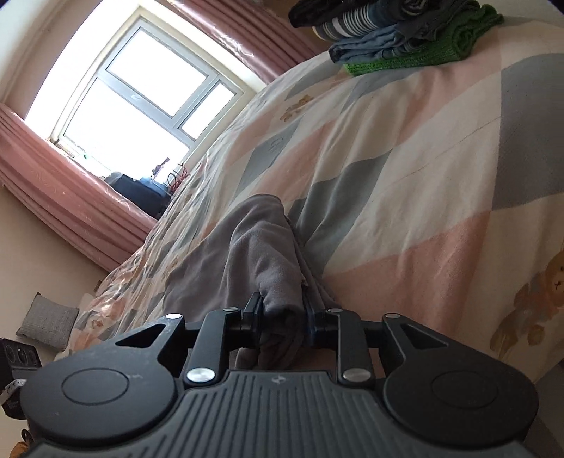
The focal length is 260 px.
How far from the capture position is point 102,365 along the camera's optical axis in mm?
52

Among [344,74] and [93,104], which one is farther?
[93,104]

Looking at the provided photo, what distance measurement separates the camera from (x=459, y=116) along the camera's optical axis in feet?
0.504

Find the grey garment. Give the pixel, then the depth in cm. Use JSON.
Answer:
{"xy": [254, 254], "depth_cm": 17.1}

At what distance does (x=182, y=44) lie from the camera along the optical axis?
211.8 centimetres

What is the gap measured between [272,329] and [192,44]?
10.059 feet

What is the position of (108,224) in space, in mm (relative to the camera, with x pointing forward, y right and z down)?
(1941, -1504, -120)

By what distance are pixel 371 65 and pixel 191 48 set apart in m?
2.751

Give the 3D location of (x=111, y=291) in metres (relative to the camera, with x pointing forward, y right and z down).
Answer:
(1.207, -0.925, 0.292)

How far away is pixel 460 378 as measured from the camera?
0.048 metres

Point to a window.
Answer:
(140, 94)

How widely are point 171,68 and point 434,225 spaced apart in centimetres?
308.2

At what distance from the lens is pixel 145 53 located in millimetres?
2071

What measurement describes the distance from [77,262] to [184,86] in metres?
2.144

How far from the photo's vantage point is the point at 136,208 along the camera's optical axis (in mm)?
1993

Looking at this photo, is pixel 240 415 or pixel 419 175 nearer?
pixel 240 415

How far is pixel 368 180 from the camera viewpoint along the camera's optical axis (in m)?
0.227

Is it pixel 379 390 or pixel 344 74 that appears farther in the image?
pixel 344 74

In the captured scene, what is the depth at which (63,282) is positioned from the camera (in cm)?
168.6
